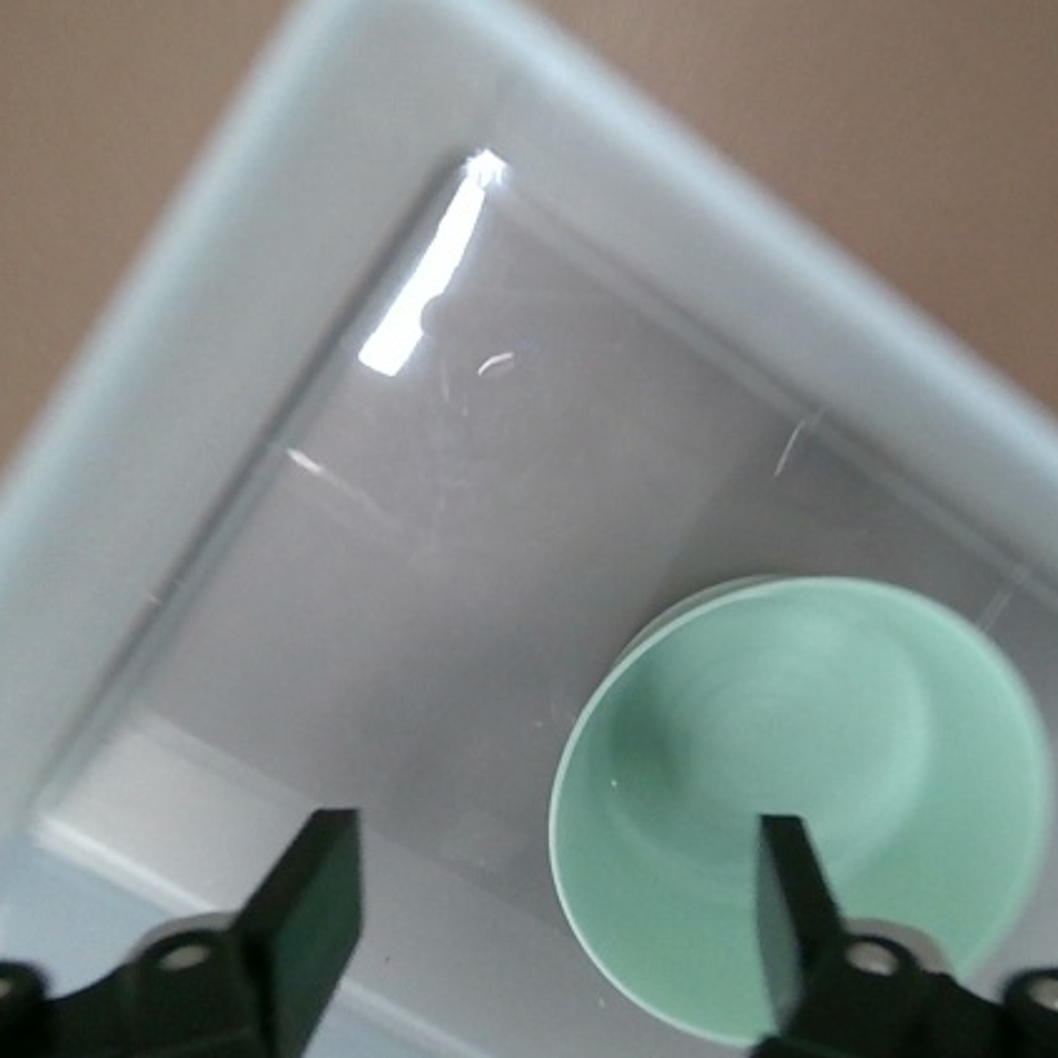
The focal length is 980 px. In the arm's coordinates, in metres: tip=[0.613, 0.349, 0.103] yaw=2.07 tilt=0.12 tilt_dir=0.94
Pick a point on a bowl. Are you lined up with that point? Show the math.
Bowl: at (838, 753)
Spot straight below the gripper: (561, 643)
Gap right in the image ≈ 0.077 m
Gap up in the image ≈ -0.035 m
Image right, in the arm's axes = (cos(yaw), sin(yaw)) = (cos(2.07), sin(2.07)) = (-0.479, 0.878)
Image up, in the arm's axes = (-sin(yaw), cos(yaw)) = (-0.878, -0.479)
Move = gap right × image right + gap up × image up = 0.077 × (-0.479, 0.878) + (-0.035) × (-0.878, -0.479) = (-0.006, 0.084) m
Target = tip + move = (0.613, 0.349) + (-0.006, 0.084) = (0.607, 0.433) m
Length of the move = √((-0.006)² + 0.084²) = 0.084 m
Lined up (within 0.02 m)? 0.084 ≥ 0.02, so no
